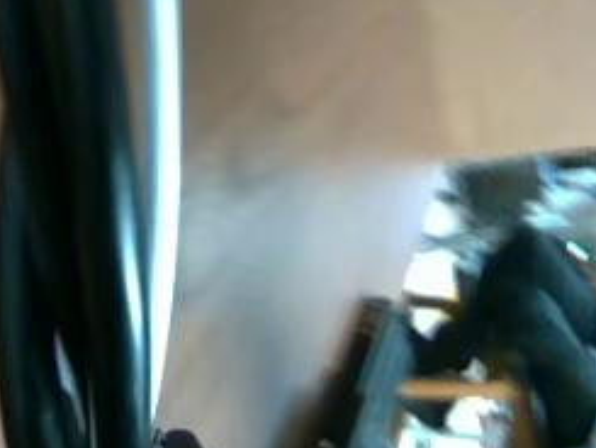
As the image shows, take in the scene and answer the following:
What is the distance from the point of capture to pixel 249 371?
46.2cm

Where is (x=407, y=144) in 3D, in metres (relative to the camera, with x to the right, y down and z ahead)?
(0.097, -0.075, 0.785)

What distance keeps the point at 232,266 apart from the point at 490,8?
51.7 centimetres

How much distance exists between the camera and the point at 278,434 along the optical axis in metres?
0.491

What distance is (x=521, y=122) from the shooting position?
2.983 ft

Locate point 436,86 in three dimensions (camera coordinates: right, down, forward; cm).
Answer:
(14.3, -14.9, 90.5)

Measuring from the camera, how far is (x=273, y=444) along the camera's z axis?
486mm

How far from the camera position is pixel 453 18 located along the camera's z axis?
0.863 metres

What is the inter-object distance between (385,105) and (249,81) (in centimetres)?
26.6

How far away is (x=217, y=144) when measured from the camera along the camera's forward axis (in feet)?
1.457

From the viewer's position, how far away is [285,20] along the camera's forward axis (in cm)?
54.2

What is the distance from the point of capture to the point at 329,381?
56.9 cm

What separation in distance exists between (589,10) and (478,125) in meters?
0.160

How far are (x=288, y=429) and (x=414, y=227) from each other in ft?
1.084

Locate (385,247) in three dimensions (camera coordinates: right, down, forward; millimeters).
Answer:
(69, 19, 702)

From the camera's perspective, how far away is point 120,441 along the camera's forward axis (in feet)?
0.234
